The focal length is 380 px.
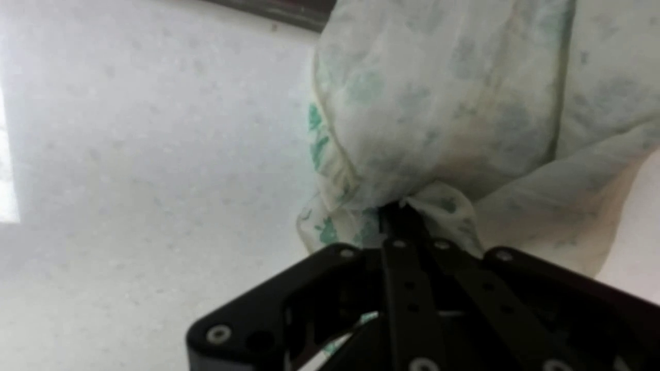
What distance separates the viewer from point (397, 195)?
0.517 ft

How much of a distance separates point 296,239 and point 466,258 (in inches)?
3.13

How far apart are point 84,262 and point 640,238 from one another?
288mm

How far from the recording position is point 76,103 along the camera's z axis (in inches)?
5.07

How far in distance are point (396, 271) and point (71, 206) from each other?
0.13m

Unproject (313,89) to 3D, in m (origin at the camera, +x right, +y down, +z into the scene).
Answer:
(-0.007, -0.036, 0.140)

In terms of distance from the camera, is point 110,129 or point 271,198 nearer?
point 110,129

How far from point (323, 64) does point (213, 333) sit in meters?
0.10

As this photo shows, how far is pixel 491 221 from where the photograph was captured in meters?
0.17

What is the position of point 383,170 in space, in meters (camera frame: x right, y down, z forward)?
(0.021, -0.007, 0.152)

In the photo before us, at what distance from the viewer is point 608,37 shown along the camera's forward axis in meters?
0.13

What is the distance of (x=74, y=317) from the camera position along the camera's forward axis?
0.583 ft

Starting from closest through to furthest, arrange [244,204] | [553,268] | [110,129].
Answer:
[553,268] < [110,129] < [244,204]

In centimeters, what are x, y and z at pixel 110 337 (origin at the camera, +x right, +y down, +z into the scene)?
(-11.0, 7.5, 18.8)

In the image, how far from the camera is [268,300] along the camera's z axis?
0.319 feet

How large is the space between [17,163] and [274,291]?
0.362 ft

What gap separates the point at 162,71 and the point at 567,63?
14.5cm

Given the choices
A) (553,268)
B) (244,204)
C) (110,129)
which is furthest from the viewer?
(244,204)

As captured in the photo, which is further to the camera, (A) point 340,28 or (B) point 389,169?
(B) point 389,169

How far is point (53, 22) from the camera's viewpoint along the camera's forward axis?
0.381ft

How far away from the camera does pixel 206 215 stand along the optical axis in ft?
0.52

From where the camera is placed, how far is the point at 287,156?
15.2cm

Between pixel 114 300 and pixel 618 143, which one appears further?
pixel 114 300
